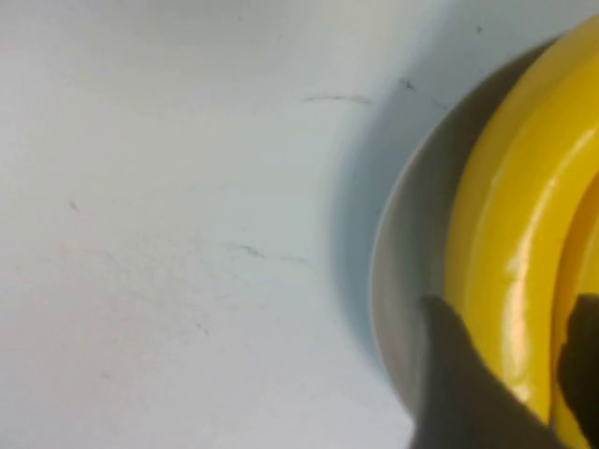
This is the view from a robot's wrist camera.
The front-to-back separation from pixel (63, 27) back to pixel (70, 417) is 3.7 cm.
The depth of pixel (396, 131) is 21.7 cm.
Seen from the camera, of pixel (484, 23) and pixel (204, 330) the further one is pixel (204, 330).
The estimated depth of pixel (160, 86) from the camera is 21.8 cm.
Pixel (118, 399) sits 24.7 cm from the camera.
